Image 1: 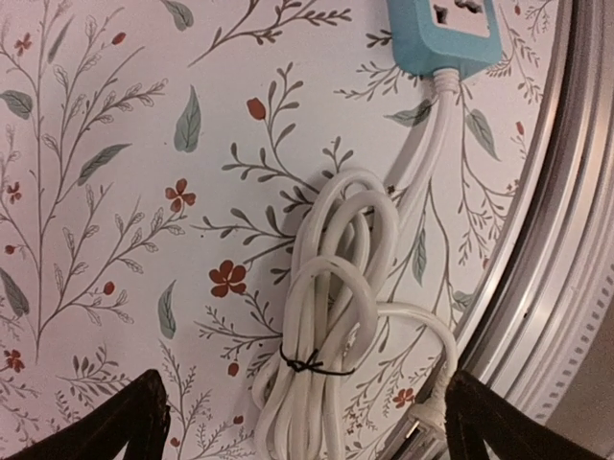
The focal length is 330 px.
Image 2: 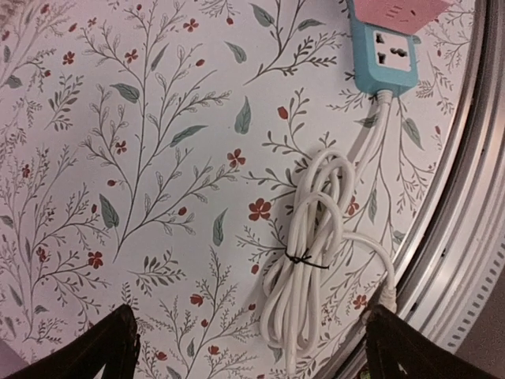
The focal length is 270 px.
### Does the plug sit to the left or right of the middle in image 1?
right

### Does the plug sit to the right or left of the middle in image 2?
right

